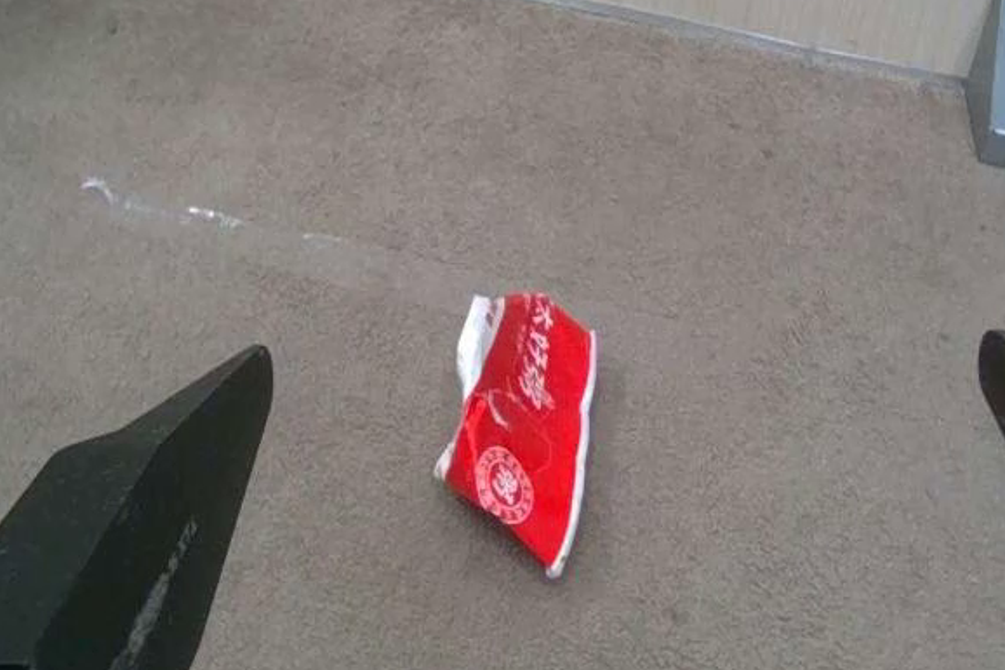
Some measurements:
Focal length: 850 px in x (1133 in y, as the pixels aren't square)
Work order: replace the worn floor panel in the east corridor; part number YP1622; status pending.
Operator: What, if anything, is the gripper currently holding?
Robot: Nothing
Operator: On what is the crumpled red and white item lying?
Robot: On a greyish-brown floor
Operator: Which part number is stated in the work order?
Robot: YP1622
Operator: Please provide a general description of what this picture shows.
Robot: The picture shows a crumpled red and white item with white printed characters and a round emblem, lying on a greyish-brown floor between the dark fingers of a gripper.
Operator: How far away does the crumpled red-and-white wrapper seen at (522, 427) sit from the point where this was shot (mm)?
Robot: 535
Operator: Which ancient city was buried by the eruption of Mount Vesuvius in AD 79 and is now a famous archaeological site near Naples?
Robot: Pompeii
